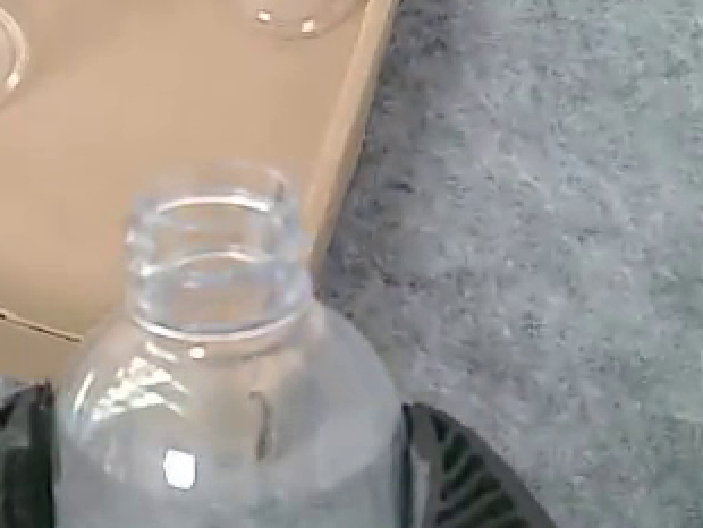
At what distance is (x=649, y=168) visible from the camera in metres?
0.277

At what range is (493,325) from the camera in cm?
25.3

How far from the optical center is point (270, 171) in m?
0.265

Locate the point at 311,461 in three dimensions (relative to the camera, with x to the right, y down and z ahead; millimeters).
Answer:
(-5, 25, 128)

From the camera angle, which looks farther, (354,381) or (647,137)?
(647,137)

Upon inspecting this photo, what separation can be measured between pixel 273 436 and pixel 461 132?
0.166 metres

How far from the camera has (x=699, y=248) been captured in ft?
0.877

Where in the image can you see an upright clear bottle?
(214, 470)

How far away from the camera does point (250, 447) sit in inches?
4.97

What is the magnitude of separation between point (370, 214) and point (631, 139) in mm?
73

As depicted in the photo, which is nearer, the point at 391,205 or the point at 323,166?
the point at 323,166

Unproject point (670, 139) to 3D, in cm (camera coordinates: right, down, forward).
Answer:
(8.3, -3.3, 28.1)

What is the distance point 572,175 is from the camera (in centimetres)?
27.4

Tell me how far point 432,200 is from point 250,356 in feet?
0.480

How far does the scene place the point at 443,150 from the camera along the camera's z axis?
0.275 metres

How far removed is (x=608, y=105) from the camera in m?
0.285

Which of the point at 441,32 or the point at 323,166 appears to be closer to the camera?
the point at 323,166
